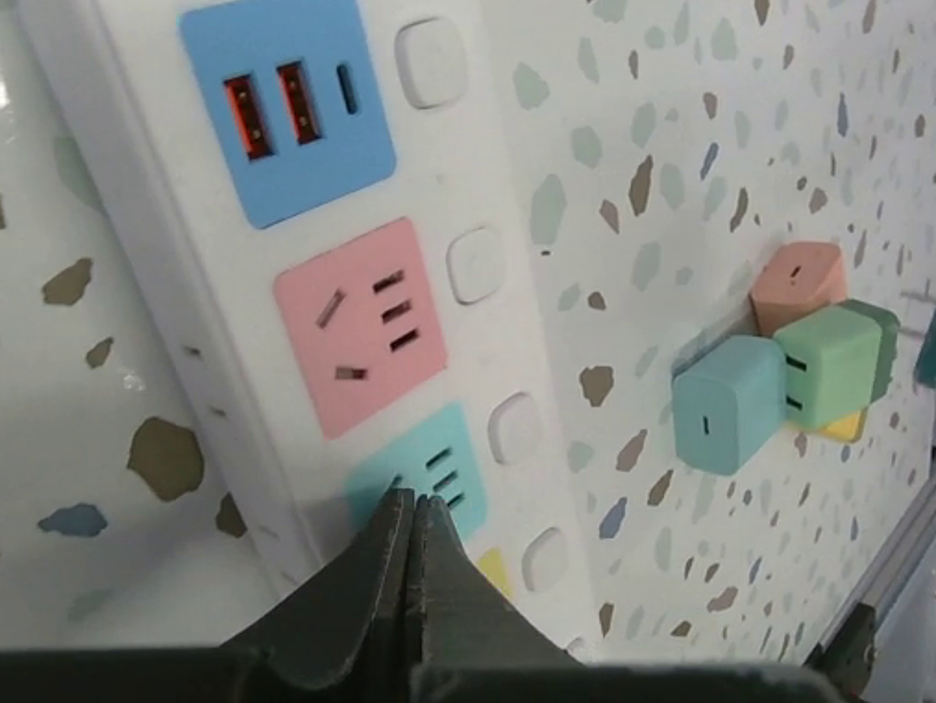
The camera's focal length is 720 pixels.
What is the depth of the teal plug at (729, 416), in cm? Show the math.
Real size ≈ 5.5 cm
Edges: (726, 339), (732, 473)
Apparent size = √((732 − 726)² + (473 − 339)²) = 134 px
Distance from the camera = focal length × real size / apparent size = 720 × 5.5 / 134 = 29.6 cm
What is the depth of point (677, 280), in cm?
27.1
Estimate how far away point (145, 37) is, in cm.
10.3
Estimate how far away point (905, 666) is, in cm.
63.2
